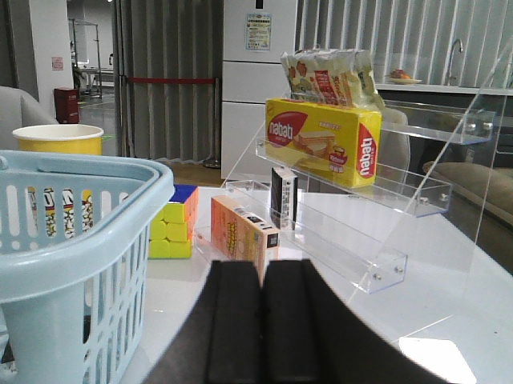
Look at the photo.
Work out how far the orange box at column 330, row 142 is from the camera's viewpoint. 493mm
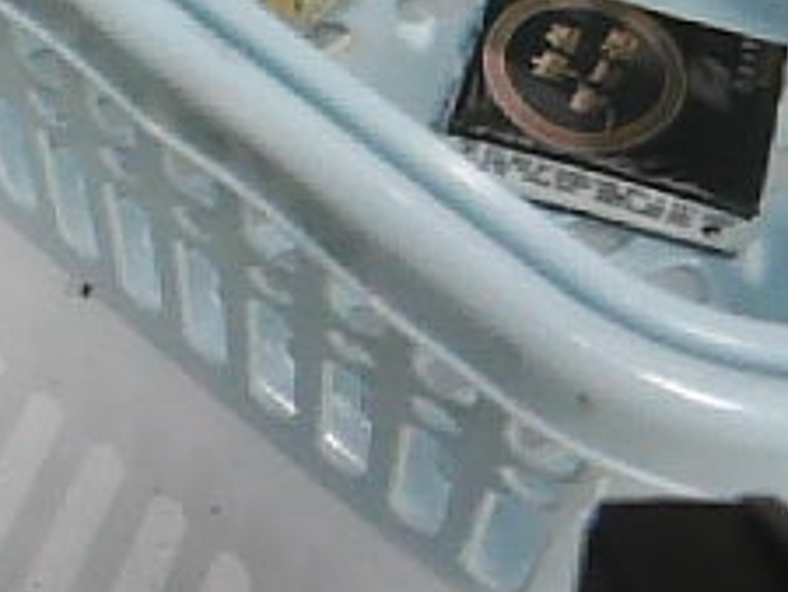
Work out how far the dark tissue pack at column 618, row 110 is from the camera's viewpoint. 405mm
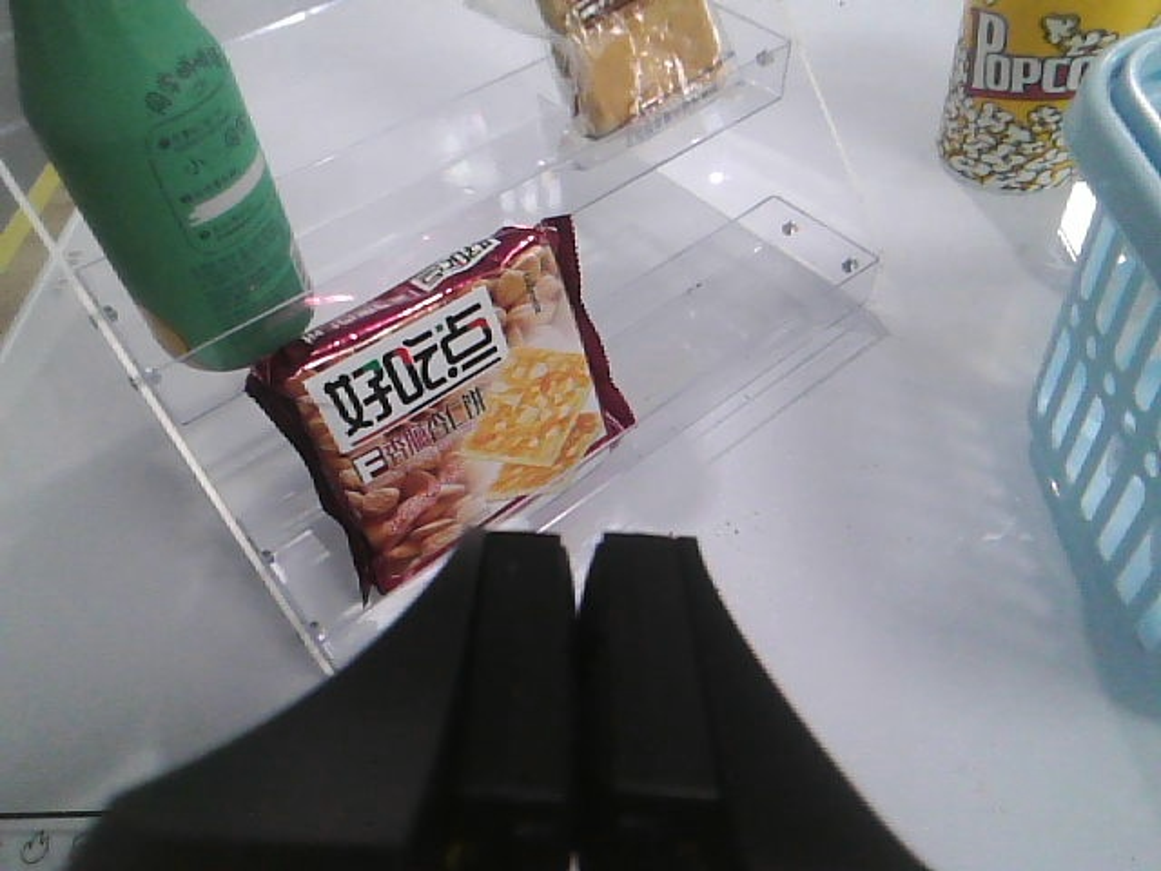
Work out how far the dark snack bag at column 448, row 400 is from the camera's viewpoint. 360mm
